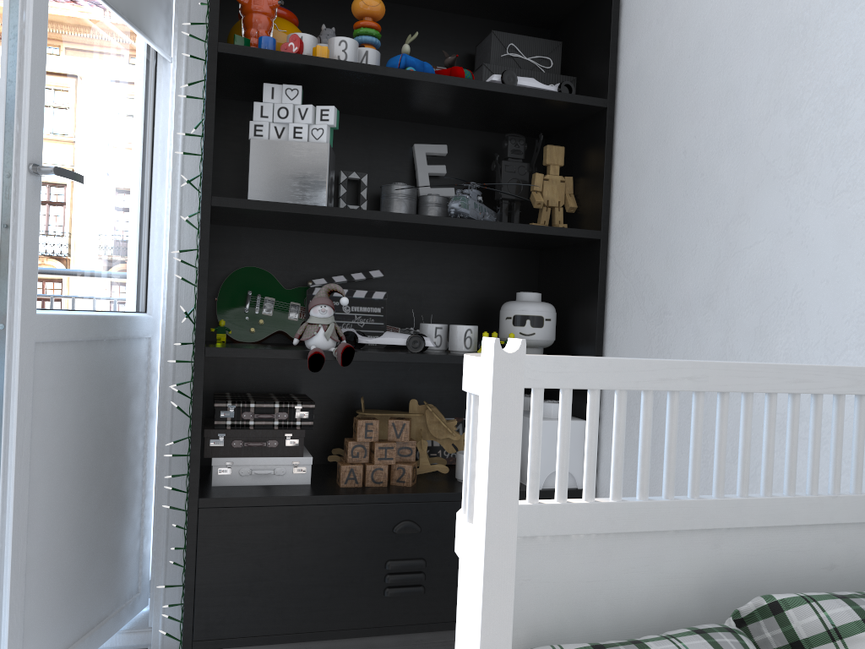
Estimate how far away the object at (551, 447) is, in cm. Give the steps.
Endpoints: (552, 400), (552, 489)
Real size ≈ 22.2 cm
Size in pixels = 489 − 400 = 89 px
Focal length ≈ 750 px
Depth = focal length × real size / size in pixels = 750 × 22.2 / 89 = 187.1 cm
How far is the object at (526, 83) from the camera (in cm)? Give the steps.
Endpoints: (486, 79), (575, 88)
Real size ≈ 20.8 cm
Size in pixels = √((575 − 486)² + (88 − 79)²) = 89 px
Depth = focal length × real size / size in pixels = 750 × 20.8 / 89 = 175.3 cm
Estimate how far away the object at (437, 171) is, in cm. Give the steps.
Endpoints: (433, 144), (438, 195)
Real size ≈ 13.3 cm
Size in pixels = √((438 − 433)² + (195 − 144)²) = 51 px
Depth = focal length × real size / size in pixels = 750 × 13.3 / 51 = 195.6 cm
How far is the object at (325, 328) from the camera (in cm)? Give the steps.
Endpoints: (319, 289), (319, 371)
Real size ≈ 17.1 cm
Size in pixels = 371 − 289 = 82 px
Depth = focal length × real size / size in pixels = 750 × 17.1 / 82 = 156.4 cm
